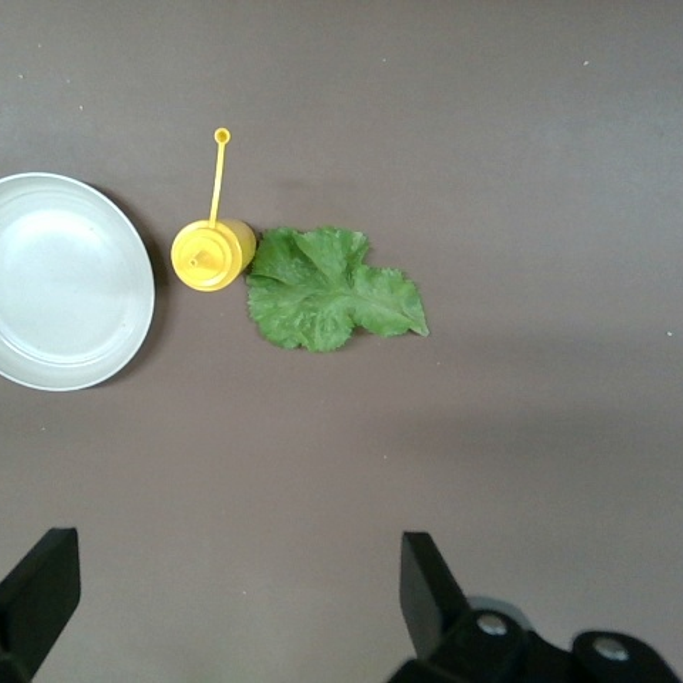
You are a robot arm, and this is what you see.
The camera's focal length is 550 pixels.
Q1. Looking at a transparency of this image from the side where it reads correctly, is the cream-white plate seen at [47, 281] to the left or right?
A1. left

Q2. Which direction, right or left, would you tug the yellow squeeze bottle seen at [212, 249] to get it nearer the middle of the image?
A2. right

